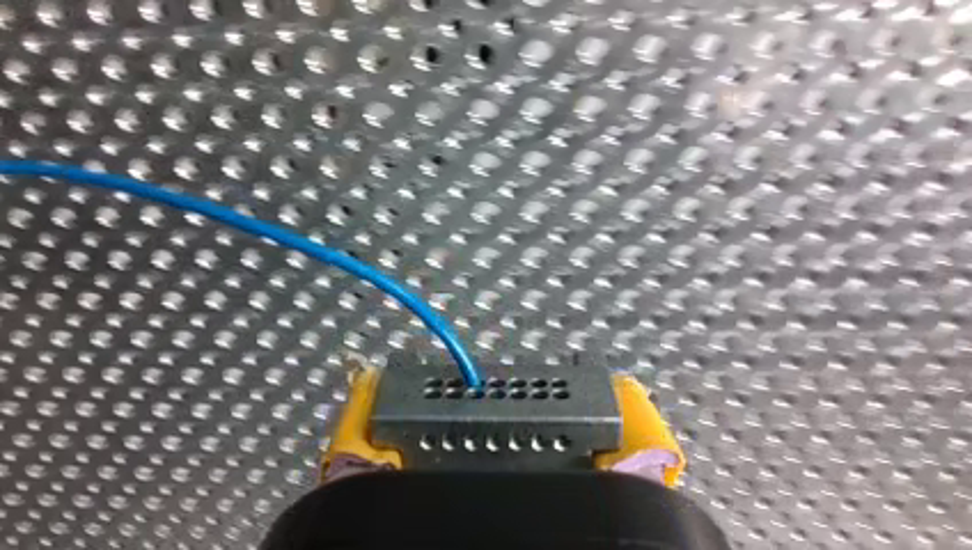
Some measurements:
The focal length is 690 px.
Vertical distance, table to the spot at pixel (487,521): 20.6 cm
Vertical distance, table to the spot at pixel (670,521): 20.2 cm
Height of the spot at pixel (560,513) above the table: 20.4 cm
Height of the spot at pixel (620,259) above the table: 0.0 cm
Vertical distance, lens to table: 26.2 cm
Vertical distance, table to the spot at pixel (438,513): 20.5 cm
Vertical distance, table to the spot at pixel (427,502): 20.4 cm
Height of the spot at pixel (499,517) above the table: 20.5 cm
